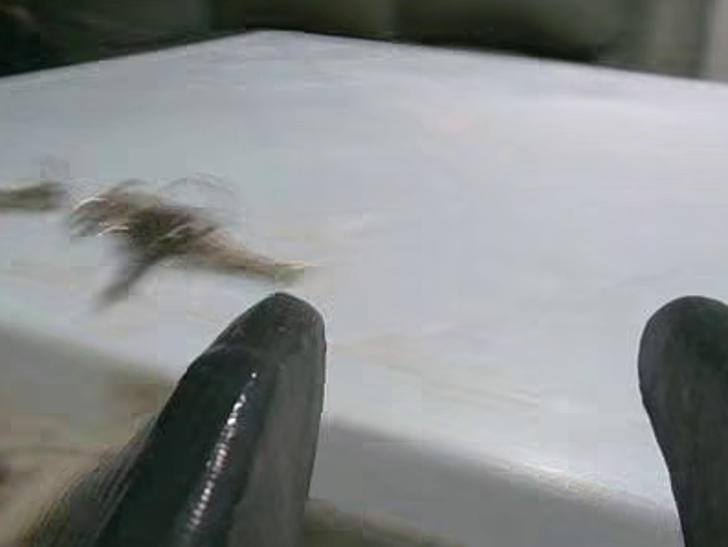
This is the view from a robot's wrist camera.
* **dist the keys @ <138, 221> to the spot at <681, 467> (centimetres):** 31.4
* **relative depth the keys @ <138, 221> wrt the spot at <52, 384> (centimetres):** 8.1
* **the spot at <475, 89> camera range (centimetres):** 75.4
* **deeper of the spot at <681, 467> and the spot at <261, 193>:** spot at <261, 193>
